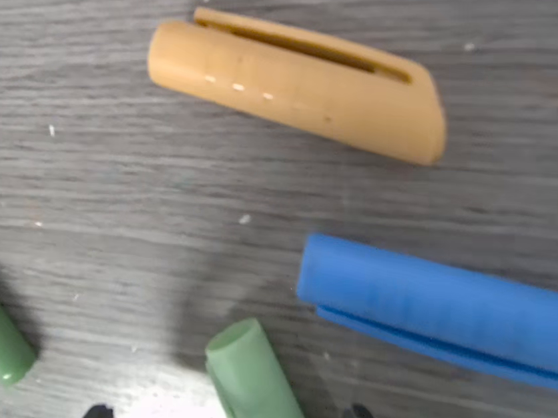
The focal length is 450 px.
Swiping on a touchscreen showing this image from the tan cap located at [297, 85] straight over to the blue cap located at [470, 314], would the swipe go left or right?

Right.

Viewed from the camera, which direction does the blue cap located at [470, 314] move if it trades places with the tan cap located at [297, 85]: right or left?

Left.

